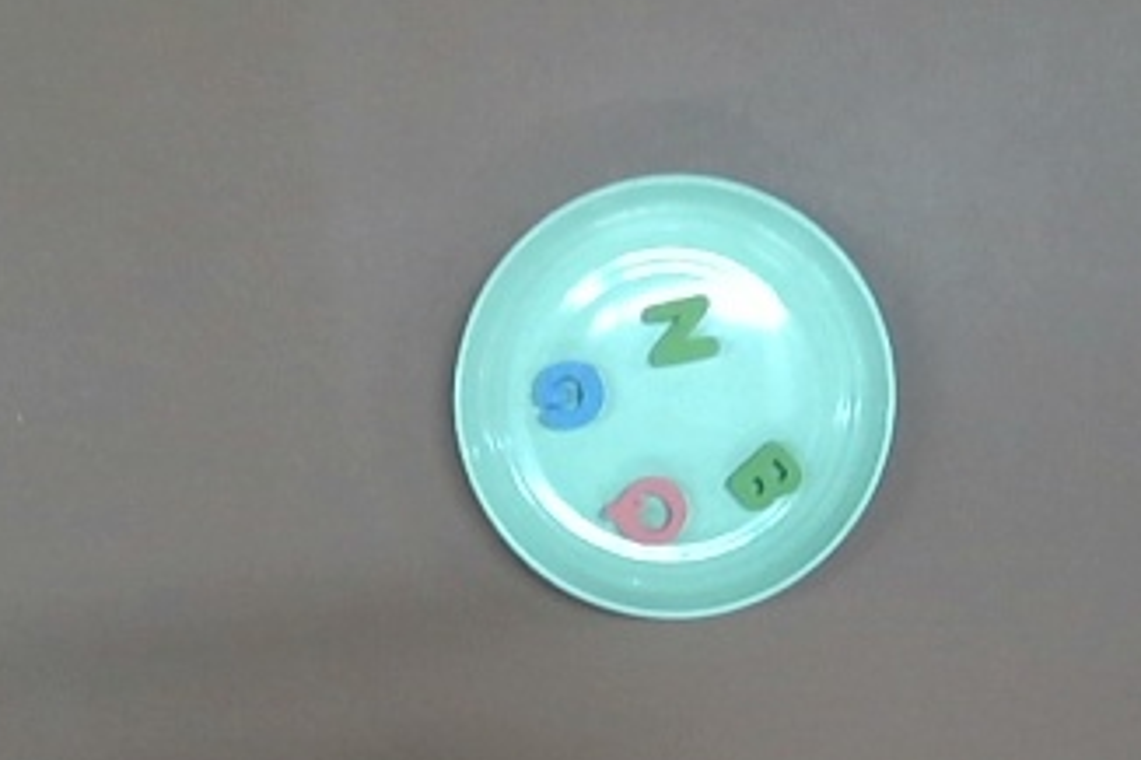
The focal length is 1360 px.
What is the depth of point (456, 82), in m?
0.614
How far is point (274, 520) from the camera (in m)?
0.639
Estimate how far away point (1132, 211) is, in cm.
61.8
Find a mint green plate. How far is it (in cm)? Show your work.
Pixel: (673, 358)
Edges: (675, 176), (675, 618)
Apparent span = 618 - 176 = 442 px
Real span: about 19.8 cm
Distance from the camera = focal length * real span / apparent span = 1360 * 19.8 / 442 = 60.9 cm
